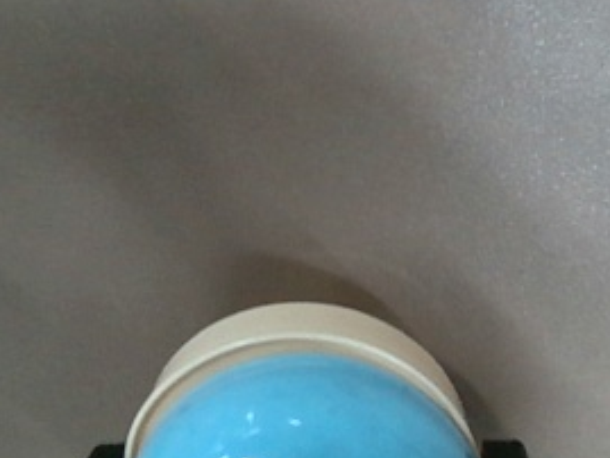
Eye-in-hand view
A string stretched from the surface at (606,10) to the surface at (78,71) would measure 9.8 centimeters.
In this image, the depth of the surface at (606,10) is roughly 15.5 centimeters.
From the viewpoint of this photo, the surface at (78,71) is 16.4 centimeters away.
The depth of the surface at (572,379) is 17.0 centimeters.
